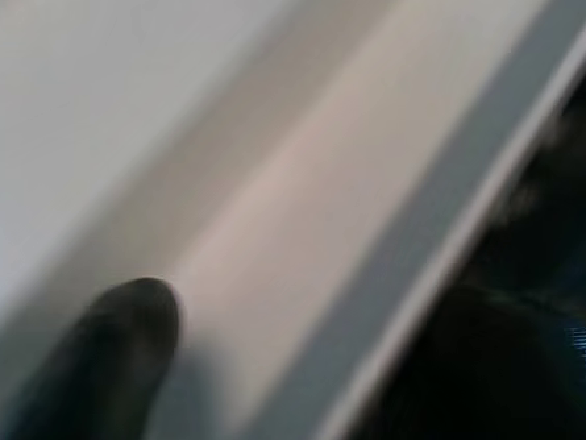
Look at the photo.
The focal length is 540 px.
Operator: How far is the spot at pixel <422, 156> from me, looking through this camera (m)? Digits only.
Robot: 0.142
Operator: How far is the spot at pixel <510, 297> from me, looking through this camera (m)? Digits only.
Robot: 0.091
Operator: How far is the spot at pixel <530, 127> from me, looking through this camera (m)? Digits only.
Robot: 0.129
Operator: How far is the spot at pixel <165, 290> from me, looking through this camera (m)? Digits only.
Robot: 0.119
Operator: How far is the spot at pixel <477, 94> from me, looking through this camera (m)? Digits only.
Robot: 0.145
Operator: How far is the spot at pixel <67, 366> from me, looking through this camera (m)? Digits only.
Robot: 0.065
